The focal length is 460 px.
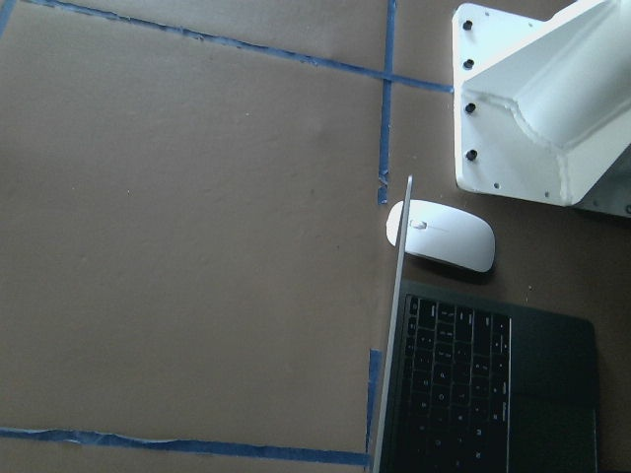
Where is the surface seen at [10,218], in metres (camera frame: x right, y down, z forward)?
(-0.260, -0.018, 0.389)

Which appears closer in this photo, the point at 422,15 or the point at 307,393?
the point at 307,393

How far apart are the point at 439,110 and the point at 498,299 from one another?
0.709 feet

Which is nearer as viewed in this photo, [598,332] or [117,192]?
[117,192]

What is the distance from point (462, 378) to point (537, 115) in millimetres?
298

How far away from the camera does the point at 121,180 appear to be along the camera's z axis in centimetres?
41.8

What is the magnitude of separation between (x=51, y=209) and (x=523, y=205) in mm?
463

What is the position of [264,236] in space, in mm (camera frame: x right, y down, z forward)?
(-48, -2, 428)

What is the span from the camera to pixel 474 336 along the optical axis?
0.425m

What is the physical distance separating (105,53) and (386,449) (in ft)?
1.485

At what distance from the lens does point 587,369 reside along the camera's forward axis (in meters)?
0.440

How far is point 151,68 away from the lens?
460 mm

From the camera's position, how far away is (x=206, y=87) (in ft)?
1.530

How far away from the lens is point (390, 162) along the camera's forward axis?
48.0 cm

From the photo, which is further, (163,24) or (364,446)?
(163,24)

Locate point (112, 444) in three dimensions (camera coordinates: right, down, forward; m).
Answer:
(-0.156, 0.159, 0.352)

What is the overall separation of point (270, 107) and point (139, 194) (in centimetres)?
15.8

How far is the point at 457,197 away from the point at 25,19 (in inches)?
18.51

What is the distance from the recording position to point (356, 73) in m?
0.508

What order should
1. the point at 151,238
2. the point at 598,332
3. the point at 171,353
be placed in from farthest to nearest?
the point at 598,332 → the point at 151,238 → the point at 171,353

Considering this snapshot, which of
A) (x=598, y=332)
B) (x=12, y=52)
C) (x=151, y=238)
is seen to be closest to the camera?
(x=151, y=238)

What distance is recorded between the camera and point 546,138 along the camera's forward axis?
51.2 centimetres

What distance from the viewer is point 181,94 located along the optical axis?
0.458 metres
